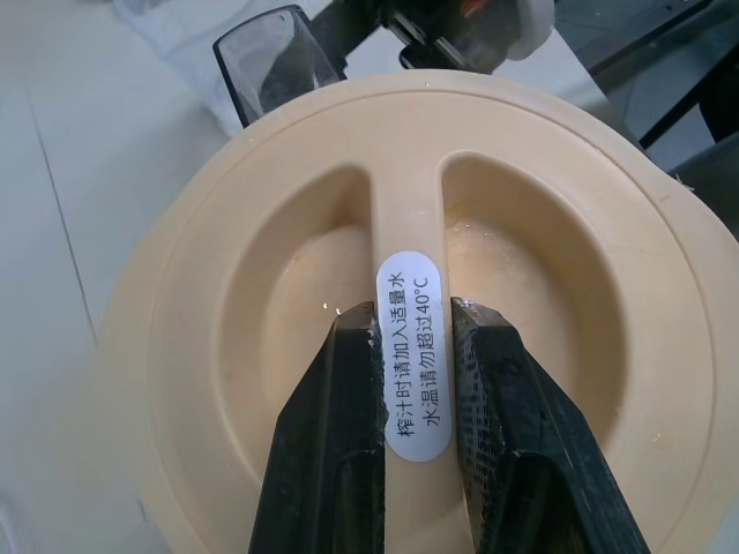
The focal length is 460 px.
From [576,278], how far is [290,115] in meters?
0.083

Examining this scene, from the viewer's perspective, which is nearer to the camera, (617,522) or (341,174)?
(617,522)

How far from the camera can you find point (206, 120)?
1.081ft

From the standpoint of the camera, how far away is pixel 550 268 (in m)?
0.114

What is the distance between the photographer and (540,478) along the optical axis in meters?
0.060

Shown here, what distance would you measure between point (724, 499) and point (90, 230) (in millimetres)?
372

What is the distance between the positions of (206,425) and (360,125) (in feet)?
0.262

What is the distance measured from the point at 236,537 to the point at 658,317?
0.324 ft

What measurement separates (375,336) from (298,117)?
67 mm

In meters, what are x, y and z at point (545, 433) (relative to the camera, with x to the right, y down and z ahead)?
(0.025, 0.022, 0.061)

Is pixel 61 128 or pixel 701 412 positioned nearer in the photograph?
pixel 701 412

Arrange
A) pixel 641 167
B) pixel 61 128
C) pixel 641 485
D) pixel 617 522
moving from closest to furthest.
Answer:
pixel 617 522, pixel 641 485, pixel 641 167, pixel 61 128

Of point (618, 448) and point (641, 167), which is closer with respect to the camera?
point (618, 448)

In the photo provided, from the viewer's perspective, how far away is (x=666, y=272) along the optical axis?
9.8cm

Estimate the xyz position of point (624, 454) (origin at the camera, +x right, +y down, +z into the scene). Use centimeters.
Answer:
(5.0, 3.5, 8.6)

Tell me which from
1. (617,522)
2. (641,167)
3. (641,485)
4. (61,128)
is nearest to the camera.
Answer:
(617,522)

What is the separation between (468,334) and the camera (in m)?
0.081

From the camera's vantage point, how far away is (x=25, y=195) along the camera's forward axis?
0.347 m

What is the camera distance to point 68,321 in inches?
12.47

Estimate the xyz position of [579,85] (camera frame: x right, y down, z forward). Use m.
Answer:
(0.141, -0.125, 0.294)

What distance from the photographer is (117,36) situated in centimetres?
36.3

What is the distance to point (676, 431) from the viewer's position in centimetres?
8.6

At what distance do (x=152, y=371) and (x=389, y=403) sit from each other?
0.053 m
